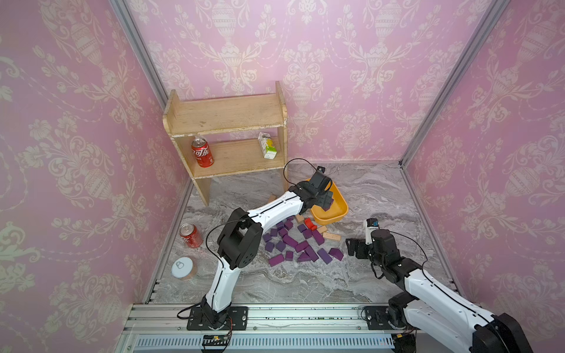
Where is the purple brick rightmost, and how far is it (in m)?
(336, 253), 0.880 m
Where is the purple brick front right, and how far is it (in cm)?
(326, 258), 88.7 cm
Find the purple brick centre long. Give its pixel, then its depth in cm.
(290, 241), 92.2 cm
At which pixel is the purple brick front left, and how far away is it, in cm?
(273, 261), 88.1 cm
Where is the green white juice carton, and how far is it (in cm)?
(266, 142), 94.1 cm
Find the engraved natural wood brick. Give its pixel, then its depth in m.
(325, 235), 0.941 m
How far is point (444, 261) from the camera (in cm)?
92.3
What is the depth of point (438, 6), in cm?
71.5
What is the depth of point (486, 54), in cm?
75.5
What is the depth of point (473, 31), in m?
0.762
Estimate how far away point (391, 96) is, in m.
0.959
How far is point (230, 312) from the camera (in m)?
0.764
